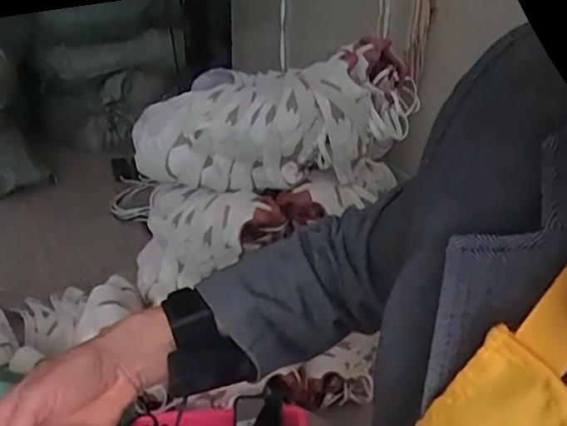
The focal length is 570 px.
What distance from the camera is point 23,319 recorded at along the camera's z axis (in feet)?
3.310

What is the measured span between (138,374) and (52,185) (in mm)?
806

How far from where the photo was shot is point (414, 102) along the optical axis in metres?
0.830

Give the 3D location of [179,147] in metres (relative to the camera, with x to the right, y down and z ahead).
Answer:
(-0.141, -0.088, 0.772)

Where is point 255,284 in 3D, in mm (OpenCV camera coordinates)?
(-23, 58, 464)

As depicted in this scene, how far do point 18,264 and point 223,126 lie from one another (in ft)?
2.392

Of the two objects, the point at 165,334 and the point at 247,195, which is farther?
the point at 247,195

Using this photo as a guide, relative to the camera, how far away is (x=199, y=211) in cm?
81.4

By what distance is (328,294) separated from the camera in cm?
45.9

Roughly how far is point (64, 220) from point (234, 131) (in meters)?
0.649

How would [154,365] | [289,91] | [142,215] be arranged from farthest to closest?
[142,215], [289,91], [154,365]

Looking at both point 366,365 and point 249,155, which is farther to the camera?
point 366,365

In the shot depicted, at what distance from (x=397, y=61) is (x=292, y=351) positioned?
50.6 cm

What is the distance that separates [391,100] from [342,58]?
0.126 m

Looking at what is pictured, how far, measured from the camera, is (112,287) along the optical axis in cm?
93.4

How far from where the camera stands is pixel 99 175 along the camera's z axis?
3.929 feet

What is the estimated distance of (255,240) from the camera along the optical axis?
0.819 metres

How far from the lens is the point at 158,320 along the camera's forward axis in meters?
0.462

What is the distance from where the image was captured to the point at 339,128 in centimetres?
73.1

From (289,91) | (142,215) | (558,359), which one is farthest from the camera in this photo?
(142,215)

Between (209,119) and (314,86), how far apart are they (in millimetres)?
140

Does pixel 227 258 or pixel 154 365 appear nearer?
pixel 154 365

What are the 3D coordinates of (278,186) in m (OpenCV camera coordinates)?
(-0.006, -0.036, 0.793)
